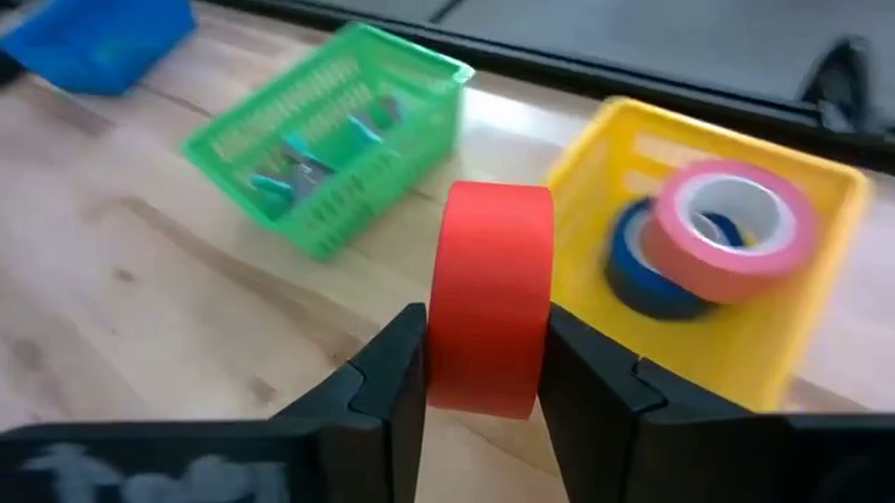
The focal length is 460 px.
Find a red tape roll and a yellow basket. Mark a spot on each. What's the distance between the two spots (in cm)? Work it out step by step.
Red tape roll: pixel (492, 298), depth ≈ 9.4 cm
Yellow basket: pixel (783, 334), depth ≈ 16.9 cm
Difference across the image ≈ 11.9 cm
Depth difference = 16.9 - 9.4 = 7.5 cm
Distance = √(difference across the image² + depth difference²) = √(11.9² + 7.5²) = 14.1 cm
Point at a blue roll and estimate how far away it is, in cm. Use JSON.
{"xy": [646, 267], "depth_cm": 20.7}
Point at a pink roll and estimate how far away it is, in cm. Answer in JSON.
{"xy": [730, 231], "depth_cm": 21.0}
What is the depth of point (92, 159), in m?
0.38
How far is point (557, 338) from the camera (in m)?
0.09
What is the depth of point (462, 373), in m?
0.10
